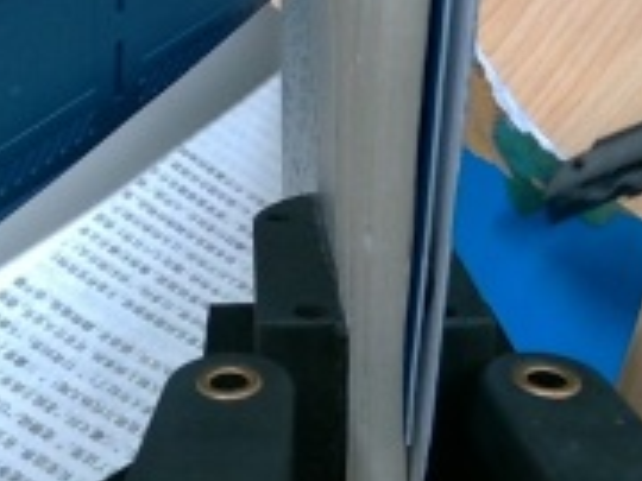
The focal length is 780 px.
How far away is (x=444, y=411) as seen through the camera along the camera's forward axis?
8.6cm

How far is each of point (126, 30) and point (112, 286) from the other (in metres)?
0.08

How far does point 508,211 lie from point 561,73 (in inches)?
5.10

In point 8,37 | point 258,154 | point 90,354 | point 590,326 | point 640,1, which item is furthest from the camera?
point 640,1

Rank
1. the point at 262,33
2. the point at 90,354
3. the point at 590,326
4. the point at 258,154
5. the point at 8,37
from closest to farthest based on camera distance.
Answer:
the point at 8,37 < the point at 90,354 < the point at 590,326 < the point at 258,154 < the point at 262,33

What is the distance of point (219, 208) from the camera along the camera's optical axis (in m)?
0.27

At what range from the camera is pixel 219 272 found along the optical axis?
259 millimetres

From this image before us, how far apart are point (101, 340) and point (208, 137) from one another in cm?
9.3

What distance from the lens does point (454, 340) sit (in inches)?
3.39

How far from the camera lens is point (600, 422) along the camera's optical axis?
0.07 metres

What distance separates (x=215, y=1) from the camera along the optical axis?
0.923ft

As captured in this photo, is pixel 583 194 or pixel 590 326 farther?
pixel 590 326

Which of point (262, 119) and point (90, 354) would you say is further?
point (262, 119)

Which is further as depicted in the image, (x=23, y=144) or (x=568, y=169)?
(x=23, y=144)

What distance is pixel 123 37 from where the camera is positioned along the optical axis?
0.24 m

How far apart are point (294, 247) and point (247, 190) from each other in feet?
0.58

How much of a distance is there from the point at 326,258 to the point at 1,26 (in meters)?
0.14

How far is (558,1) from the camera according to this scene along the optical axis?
1.329 feet

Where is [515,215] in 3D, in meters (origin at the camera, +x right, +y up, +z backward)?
(0.067, 0.008, -0.272)

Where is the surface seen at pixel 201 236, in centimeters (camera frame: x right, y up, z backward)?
(-4.1, 0.1, -26.4)

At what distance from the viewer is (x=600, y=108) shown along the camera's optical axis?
36.4cm

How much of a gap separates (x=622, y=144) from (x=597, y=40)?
207 mm

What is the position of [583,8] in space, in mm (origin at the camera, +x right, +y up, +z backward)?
(133, 118, -407)
